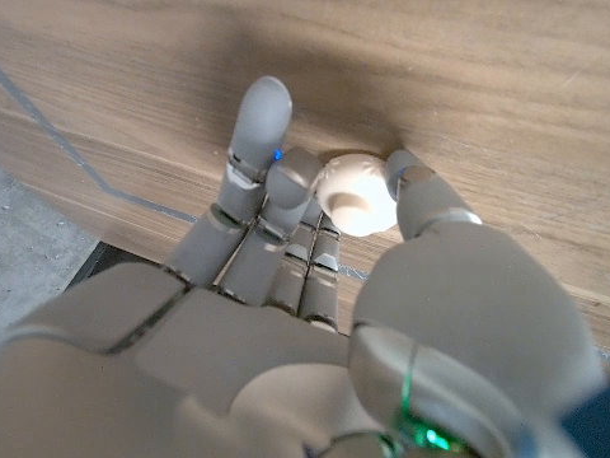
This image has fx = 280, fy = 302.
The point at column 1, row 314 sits 438 millimeters from the camera.
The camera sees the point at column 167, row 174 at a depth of 183 millimeters.
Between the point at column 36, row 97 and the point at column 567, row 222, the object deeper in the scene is the point at column 36, row 97.
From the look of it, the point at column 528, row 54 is 79 millimeters from the camera.
